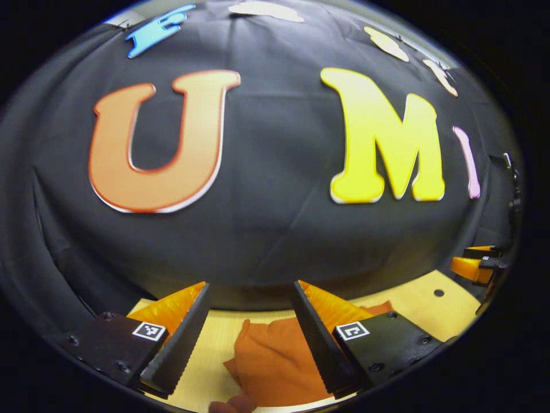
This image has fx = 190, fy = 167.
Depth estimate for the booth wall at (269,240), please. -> 26 cm.
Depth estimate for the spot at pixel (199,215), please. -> 24 cm.
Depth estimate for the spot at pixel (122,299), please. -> 30 cm.
